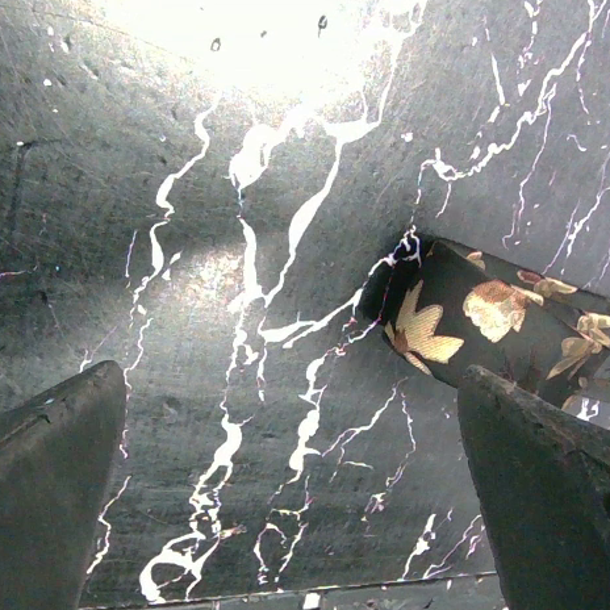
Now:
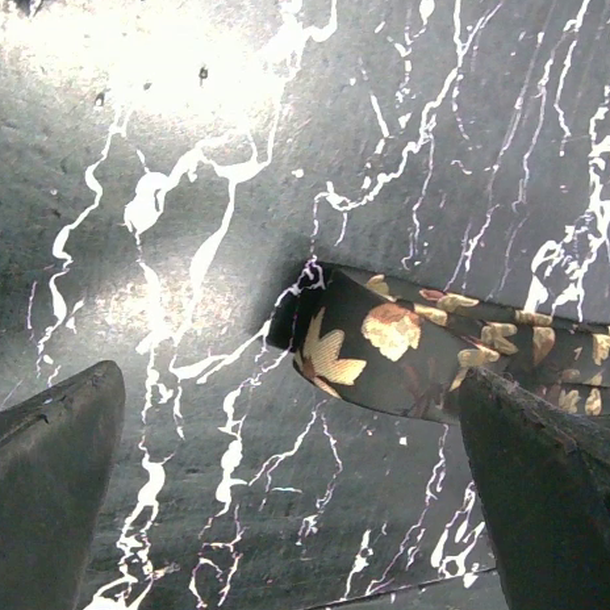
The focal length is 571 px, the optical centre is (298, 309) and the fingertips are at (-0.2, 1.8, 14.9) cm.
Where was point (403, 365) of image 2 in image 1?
[503, 347]
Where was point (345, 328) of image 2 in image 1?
[444, 303]
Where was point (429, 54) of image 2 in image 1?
[558, 16]
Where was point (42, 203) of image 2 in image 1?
[150, 149]
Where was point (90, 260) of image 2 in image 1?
[191, 212]
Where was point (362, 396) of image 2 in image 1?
[455, 375]
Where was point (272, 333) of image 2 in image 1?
[363, 303]
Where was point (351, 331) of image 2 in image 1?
[451, 307]
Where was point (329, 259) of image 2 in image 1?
[428, 231]
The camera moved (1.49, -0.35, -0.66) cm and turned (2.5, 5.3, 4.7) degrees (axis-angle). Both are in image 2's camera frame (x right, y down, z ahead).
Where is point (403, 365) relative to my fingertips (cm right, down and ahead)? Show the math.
In image 1: (503, 347)
Lens distortion: small
Corrected for the turn = (503, 347) rotated by (-2.5, -5.3, -4.7) degrees = (449, 356)
Shift in x = 449 - 403 = 46 px
Pixels from centre = 449 - 298 = 151 px
Depth = (focal length * move right - pixels from centre * move ahead) / shift = (571 * 1.49 - 151 * (-0.66)) / 46 = (850.79 - (-99.66)) / 46 = 950.45 / 46 = 20.7 cm
Right of the camera = (x - centre x) * depth / focal length = (403 - 298) * 20.7 / 571 = 3.8 cm
Down from the camera = (y - centre y) * depth / focal length = (365 - 309) * 20.7 / 571 = 2.0 cm
From the fingertips = (right, down, depth) - fingertips = (3.8, 2.0, 20.7) - (-0.2, 1.8, 14.9) = (4.0, 0.2, 5.8) cm
Between the fingers? no
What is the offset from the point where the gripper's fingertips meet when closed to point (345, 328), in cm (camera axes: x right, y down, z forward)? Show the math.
In image 1: (444, 303)
Lens distortion: small
Corrected for the turn = (444, 303) rotated by (-2.5, -5.3, -4.7) degrees = (389, 318)
Shift in x = 389 - 345 = 44 px
Pixels from centre = 389 - 298 = 91 px
Depth = (focal length * move right - pixels from centre * move ahead) / shift = (571 * 1.49 - 91 * (-0.66)) / 44 = (850.79 - (-60.06)) / 44 = 910.85 / 44 = 20.7 cm
Right of the camera = (x - centre x) * depth / focal length = (345 - 298) * 20.7 / 571 = 1.7 cm
Down from the camera = (y - centre y) * depth / focal length = (328 - 309) * 20.7 / 571 = 0.7 cm
From the fingertips = (right, down, depth) - fingertips = (1.7, 0.7, 20.7) - (-0.2, 1.8, 14.9) = (1.9, -1.1, 5.8) cm
Between the fingers? no
